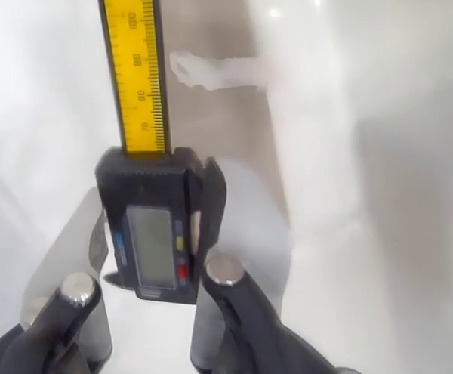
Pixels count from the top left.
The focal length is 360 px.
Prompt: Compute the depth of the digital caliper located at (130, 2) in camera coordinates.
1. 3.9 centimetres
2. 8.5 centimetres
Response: 2

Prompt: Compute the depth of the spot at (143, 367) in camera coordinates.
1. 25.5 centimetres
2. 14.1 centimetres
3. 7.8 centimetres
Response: 1

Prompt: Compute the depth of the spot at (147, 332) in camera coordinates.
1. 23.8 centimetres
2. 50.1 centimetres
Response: 1

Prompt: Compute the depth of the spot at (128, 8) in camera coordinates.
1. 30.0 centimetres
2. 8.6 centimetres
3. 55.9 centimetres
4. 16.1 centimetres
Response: 2

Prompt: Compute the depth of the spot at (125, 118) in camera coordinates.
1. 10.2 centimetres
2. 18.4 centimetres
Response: 1

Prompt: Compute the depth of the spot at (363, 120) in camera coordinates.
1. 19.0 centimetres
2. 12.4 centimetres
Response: 1

